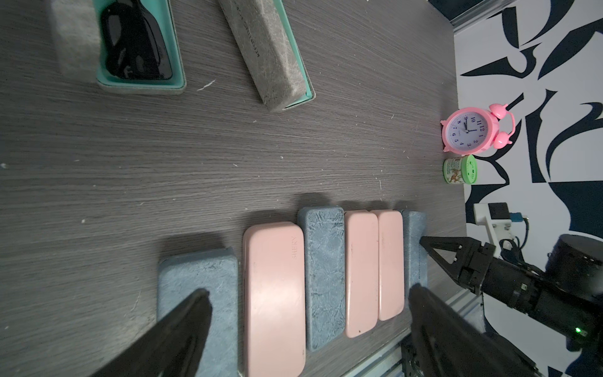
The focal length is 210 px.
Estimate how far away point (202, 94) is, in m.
0.23
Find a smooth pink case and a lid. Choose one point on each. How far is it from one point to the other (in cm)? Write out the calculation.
Smooth pink case: pixel (273, 242), depth ~ 22.7 cm
Lid: pixel (468, 162), depth ~ 50.5 cm
Gap in the image plane ~ 43.7 cm
Depth gap = 50.5 - 22.7 = 27.8 cm
Total distance = sqrt(gap in the image plane**2 + depth gap**2) = sqrt(43.7**2 + 27.8**2) = 51.8 cm
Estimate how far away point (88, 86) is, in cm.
17.9
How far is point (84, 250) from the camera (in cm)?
17.1
